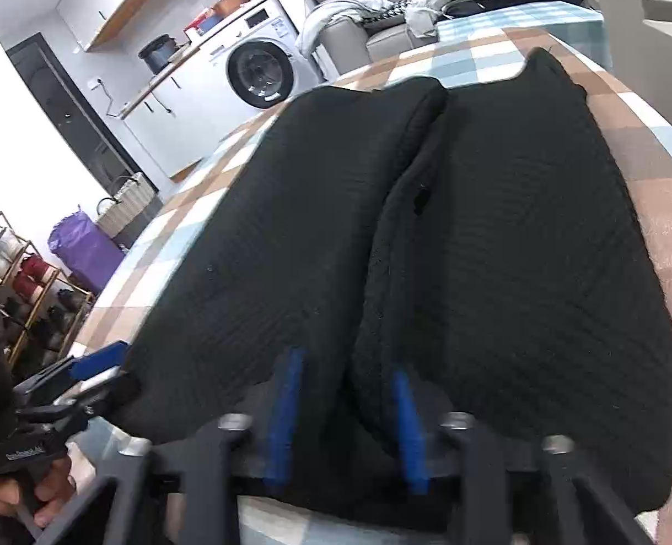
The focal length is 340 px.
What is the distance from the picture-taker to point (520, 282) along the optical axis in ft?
0.416

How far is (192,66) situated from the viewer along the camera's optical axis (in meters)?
2.247

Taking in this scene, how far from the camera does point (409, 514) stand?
0.292 feet

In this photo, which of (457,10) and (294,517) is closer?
(294,517)

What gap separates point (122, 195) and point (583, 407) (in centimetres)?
199.1

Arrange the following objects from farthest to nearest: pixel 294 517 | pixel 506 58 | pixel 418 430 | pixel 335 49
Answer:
pixel 335 49, pixel 506 58, pixel 294 517, pixel 418 430

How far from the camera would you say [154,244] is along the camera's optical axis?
0.433 metres

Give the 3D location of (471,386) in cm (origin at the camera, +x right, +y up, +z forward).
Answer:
(4.8, -4.1, 10.9)

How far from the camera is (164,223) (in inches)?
18.71

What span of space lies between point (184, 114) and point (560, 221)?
3.312 meters

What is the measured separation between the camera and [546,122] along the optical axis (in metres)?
0.176

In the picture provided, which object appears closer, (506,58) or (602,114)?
(602,114)

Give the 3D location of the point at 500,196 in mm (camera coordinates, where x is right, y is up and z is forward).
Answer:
(88, 41, 162)

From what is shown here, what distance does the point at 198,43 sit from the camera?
82.78 inches

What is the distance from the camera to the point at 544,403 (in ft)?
0.299

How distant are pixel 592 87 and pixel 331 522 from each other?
0.371m

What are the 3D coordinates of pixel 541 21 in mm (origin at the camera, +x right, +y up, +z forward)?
(655, 816, 705)

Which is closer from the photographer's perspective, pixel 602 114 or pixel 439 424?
pixel 439 424

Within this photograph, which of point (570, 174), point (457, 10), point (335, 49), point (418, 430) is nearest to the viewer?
point (418, 430)

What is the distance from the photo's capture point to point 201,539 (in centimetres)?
4.0

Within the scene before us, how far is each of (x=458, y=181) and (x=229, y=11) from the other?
2720mm

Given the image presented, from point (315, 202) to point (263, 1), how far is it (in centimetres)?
239.7

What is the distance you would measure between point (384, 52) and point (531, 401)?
197.9cm
